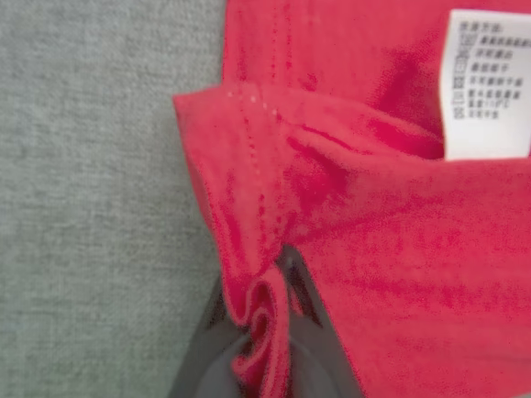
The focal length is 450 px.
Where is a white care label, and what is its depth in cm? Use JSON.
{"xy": [499, 82], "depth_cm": 10.3}
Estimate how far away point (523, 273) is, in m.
0.11
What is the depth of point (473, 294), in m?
0.11
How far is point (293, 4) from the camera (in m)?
0.12
